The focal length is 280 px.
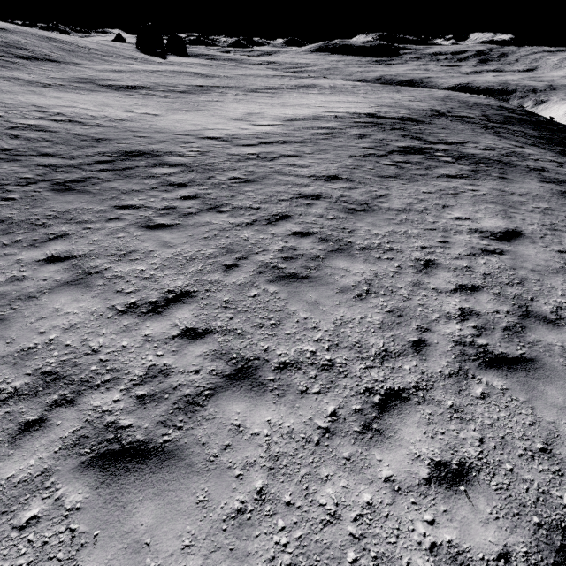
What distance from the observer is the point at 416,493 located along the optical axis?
3.26m

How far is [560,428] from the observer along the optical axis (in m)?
3.93

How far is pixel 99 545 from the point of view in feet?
9.20

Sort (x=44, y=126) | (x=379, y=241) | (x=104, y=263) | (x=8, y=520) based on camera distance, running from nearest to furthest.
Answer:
1. (x=8, y=520)
2. (x=104, y=263)
3. (x=379, y=241)
4. (x=44, y=126)

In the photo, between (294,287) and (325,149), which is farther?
(325,149)

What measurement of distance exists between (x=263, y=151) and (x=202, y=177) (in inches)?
168

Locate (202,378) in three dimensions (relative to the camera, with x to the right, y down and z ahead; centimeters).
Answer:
(-122, 144, 425)

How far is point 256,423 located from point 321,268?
12.3 ft

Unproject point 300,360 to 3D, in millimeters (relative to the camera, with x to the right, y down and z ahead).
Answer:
(280, 1255, 4590)

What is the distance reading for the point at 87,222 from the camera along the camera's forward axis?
7.70 m

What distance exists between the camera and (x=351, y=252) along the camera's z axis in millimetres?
7117

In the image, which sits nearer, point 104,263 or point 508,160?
point 104,263

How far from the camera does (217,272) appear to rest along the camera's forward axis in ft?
20.5

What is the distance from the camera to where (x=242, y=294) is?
226 inches

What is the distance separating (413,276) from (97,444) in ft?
21.1

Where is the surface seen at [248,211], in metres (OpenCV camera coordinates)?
(-1.06, -2.16, 8.59)

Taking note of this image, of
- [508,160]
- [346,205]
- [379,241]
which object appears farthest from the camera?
[508,160]

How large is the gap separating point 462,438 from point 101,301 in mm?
6322

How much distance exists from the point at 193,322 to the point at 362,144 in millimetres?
14672

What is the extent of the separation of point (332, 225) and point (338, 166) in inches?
213

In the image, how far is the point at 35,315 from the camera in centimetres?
508

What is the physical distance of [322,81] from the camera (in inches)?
1764
